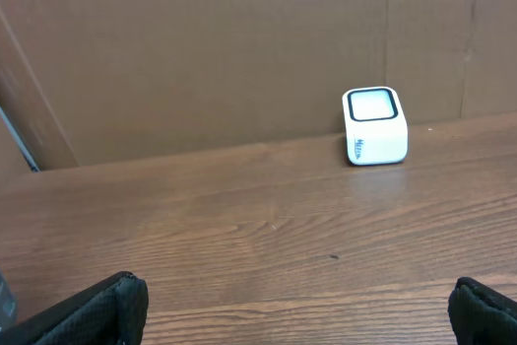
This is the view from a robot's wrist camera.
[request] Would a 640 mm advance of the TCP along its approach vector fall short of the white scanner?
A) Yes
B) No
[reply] B
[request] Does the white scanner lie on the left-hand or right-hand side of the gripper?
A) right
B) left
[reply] A
